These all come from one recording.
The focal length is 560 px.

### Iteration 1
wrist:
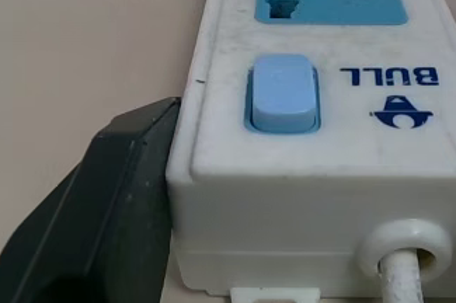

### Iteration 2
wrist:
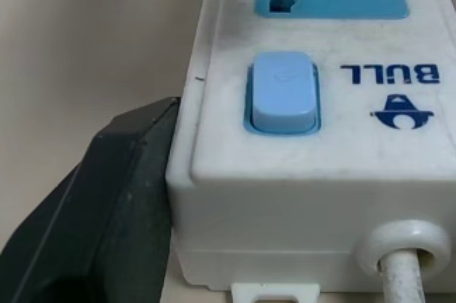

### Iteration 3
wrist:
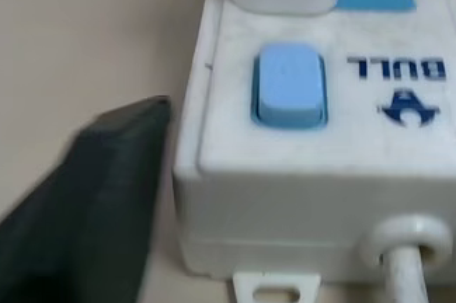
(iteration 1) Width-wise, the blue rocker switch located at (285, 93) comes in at 1.2 centimeters.
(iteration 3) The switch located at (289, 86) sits 9.6 centimeters from the camera.
